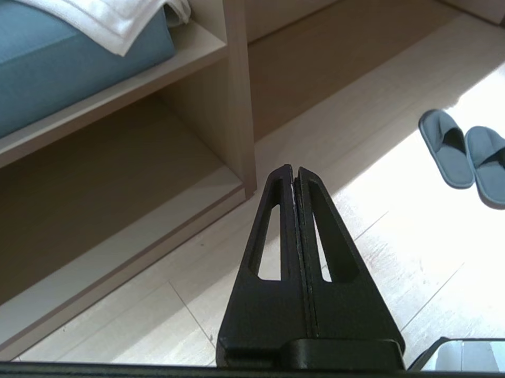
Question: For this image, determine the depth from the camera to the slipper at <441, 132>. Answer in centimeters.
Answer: 93.3 centimeters.

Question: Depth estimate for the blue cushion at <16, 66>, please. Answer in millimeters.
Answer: 378 millimeters.

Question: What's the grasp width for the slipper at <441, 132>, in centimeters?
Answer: 9.0 centimeters.

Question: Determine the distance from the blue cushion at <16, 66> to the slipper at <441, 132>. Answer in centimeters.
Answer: 94.4 centimeters.

